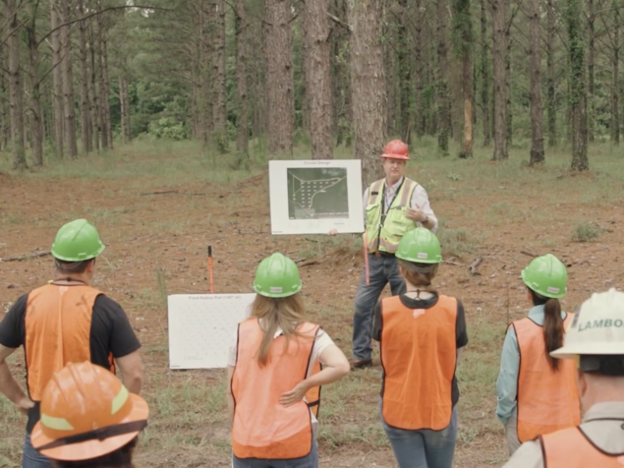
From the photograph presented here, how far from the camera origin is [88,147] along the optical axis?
4612 centimetres

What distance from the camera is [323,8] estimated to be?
14.4 meters

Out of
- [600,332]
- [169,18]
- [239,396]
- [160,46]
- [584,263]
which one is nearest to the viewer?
[600,332]

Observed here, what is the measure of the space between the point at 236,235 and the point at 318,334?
1189 cm

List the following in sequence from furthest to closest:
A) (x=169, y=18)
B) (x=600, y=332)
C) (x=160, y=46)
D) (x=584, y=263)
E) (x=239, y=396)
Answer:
(x=160, y=46)
(x=169, y=18)
(x=584, y=263)
(x=239, y=396)
(x=600, y=332)

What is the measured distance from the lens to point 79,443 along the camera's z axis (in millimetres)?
2437

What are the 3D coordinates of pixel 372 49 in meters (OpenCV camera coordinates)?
(0.86, -2.57, 12.66)

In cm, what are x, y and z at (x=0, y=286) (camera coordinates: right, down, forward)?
(-420, 72, 1261)

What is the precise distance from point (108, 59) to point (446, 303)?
6287cm

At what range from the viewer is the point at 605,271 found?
1208cm

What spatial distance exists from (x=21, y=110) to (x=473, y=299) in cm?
2559

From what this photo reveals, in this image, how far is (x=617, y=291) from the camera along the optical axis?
2389 mm

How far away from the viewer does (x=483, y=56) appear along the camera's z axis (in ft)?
146

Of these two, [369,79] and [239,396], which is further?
[369,79]

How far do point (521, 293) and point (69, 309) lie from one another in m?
8.00

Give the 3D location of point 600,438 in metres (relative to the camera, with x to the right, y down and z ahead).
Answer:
(0.69, 0.49, 2.11)

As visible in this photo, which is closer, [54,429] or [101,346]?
[54,429]

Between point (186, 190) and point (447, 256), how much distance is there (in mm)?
11705

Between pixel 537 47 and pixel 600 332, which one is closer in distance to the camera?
pixel 600 332

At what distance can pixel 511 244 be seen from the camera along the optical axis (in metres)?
14.1

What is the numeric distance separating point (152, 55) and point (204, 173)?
45.3m

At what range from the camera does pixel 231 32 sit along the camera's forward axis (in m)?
67.4

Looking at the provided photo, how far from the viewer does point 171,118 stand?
8064cm
